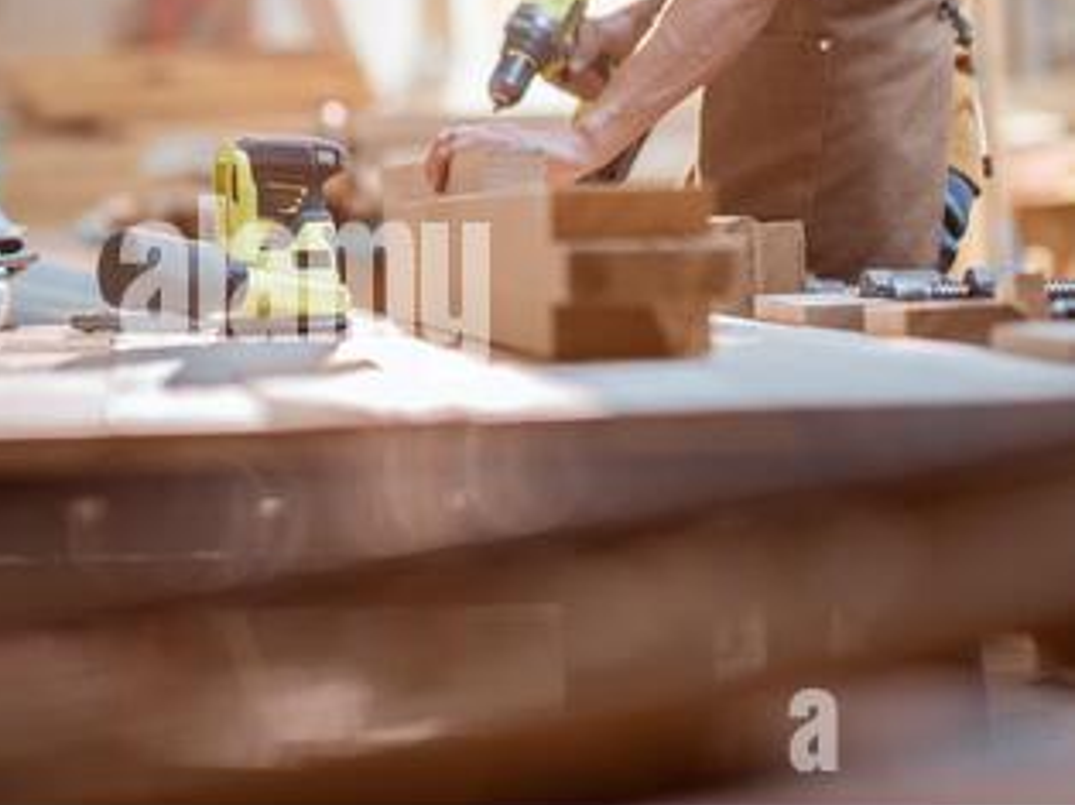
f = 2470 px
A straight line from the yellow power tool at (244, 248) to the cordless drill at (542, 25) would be 58 centimetres long.
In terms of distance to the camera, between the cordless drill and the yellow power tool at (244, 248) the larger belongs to the cordless drill.
